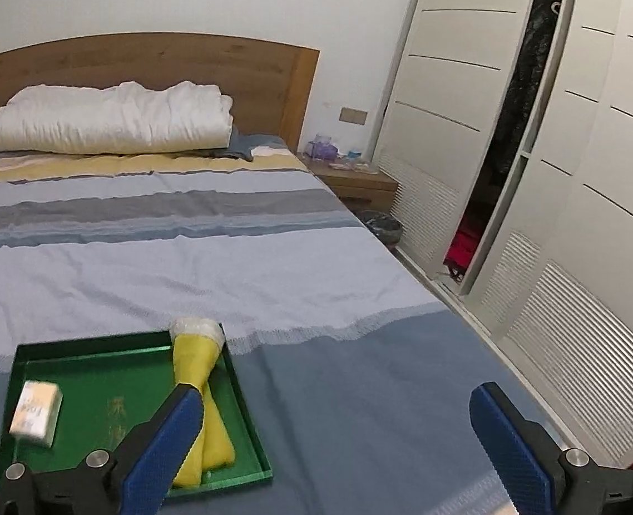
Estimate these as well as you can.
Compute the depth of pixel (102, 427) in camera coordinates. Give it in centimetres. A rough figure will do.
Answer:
Pixel (102, 427) sits about 32 cm away.
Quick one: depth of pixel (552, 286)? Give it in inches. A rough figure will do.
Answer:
It's roughly 43 in from the lens.
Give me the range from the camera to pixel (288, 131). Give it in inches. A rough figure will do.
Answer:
65 in, roughly.
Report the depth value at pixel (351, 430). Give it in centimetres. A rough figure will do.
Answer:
40 cm or so.
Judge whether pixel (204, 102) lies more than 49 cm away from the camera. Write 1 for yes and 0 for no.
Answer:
1
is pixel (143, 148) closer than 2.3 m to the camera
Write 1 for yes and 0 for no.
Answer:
1
